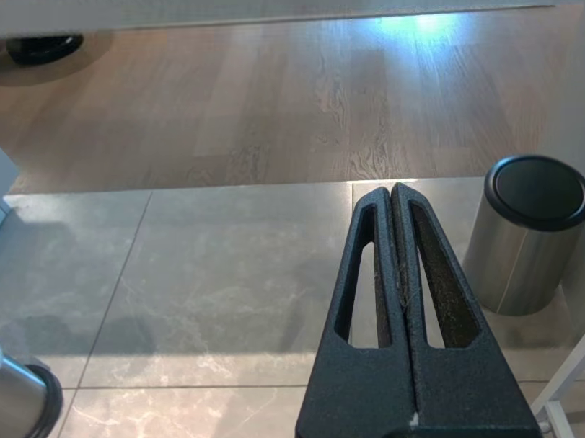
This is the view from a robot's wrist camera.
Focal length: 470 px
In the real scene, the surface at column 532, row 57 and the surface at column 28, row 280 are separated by 177.4 cm, point to point.
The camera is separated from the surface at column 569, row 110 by 95.5 cm.
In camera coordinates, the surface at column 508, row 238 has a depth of 84.4 cm.
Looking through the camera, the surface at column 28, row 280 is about 127.9 cm away.
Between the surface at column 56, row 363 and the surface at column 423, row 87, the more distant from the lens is the surface at column 423, row 87.
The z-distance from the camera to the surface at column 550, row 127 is 106.4 cm.
